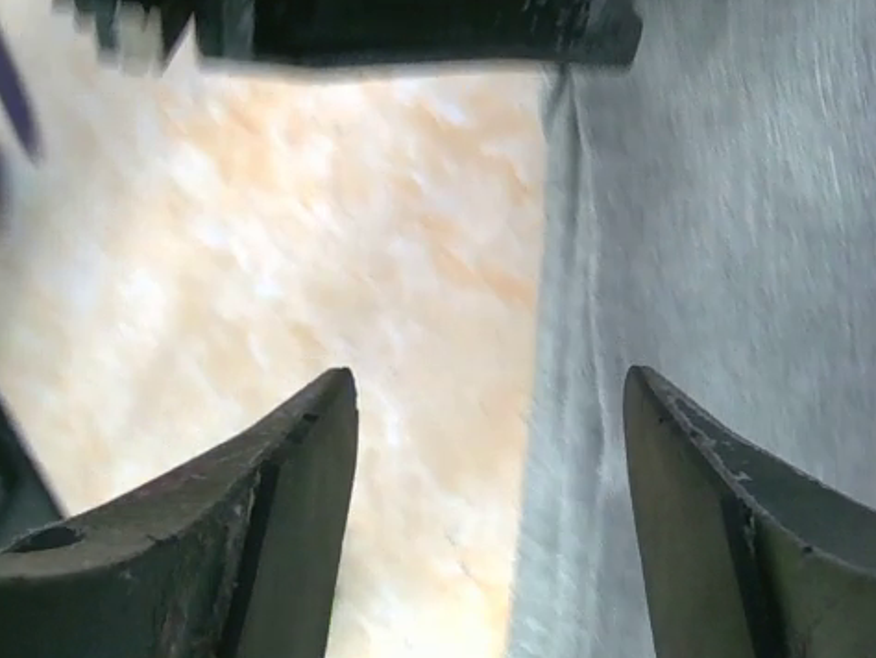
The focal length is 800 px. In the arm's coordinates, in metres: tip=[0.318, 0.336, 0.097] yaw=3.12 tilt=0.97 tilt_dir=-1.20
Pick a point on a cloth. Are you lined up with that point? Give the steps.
Cloth: at (725, 150)
Going straight down, the gripper lands at: (626, 352)
Error right in the picture: about 0.026 m
Error up in the picture: about 0.053 m
Picture right, in the arm's axes = (cos(yaw), sin(yaw)) = (cos(3.12), sin(3.12)) = (-1.000, 0.022)
Picture up, in the arm's axes = (-sin(yaw), cos(yaw)) = (-0.022, -1.000)
Move = error right * picture right + error up * picture up = 0.026 * (-1.000, 0.022) + 0.053 * (-0.022, -1.000) = (-0.027, -0.052) m
New position = tip + move = (0.318, 0.336) + (-0.027, -0.052) = (0.291, 0.284) m
Distance to move = sqrt((-0.027)^2 + (-0.052)^2) = 0.059 m
Lined up (within 0.02 m)? 0.059 >= 0.02, so no
